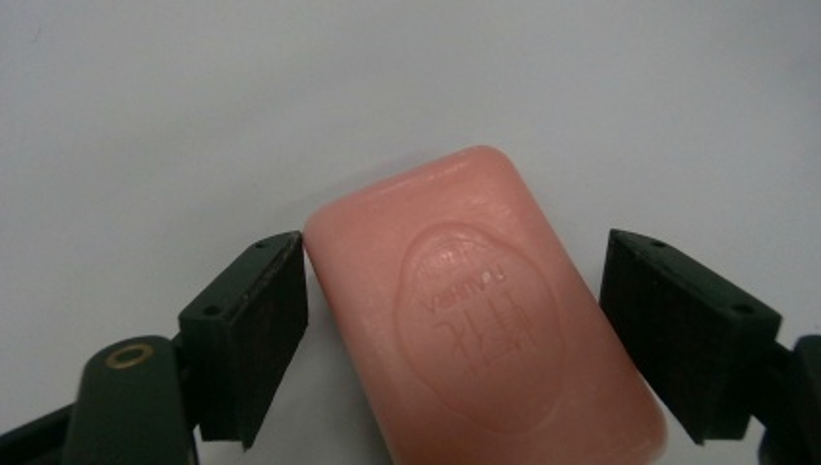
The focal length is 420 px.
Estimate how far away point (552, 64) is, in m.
0.141
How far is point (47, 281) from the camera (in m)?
0.113
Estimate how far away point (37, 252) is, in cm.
11.6
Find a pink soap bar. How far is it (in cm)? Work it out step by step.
Location: (502, 382)
Edges: (364, 384), (587, 291)
Apparent size = sqrt((587 - 364)^2 + (384 - 291)^2) = 242 px
Actual size: about 5.2 cm
Distance from the camera = focal length * actual size / apparent size = 420 * 5.2 / 242 = 9.0 cm
